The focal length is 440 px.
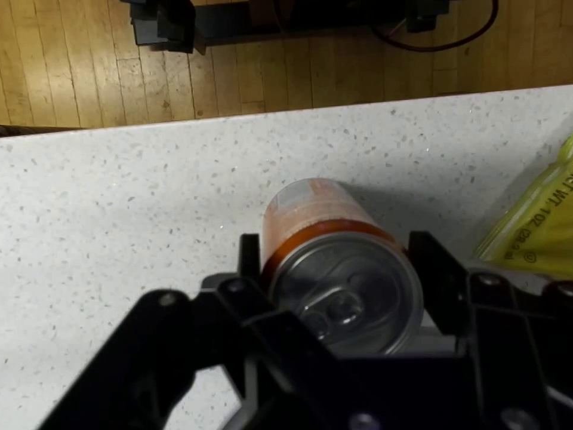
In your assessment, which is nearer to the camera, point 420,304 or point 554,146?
point 420,304

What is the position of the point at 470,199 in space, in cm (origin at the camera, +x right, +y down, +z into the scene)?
(10.3, -0.9, 25.5)

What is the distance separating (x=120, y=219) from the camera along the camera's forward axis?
24.3 cm

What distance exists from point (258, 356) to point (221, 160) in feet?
0.52

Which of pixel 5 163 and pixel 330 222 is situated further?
pixel 5 163

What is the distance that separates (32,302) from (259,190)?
0.15 metres

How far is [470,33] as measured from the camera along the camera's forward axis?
1.13m

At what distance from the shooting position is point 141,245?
0.809 ft

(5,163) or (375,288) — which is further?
(5,163)

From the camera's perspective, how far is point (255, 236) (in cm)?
15.8

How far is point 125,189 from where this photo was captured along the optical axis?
0.786ft

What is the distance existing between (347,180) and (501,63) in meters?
1.10

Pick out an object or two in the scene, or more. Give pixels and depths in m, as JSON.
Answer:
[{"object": "orange can", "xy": [348, 292], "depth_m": 0.154}]

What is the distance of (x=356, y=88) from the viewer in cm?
114.2

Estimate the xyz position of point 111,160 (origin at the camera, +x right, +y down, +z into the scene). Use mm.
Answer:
(-97, -30, 236)

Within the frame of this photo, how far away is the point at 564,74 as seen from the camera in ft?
3.84

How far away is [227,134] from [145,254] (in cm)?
8.4

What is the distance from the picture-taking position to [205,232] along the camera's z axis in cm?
24.7
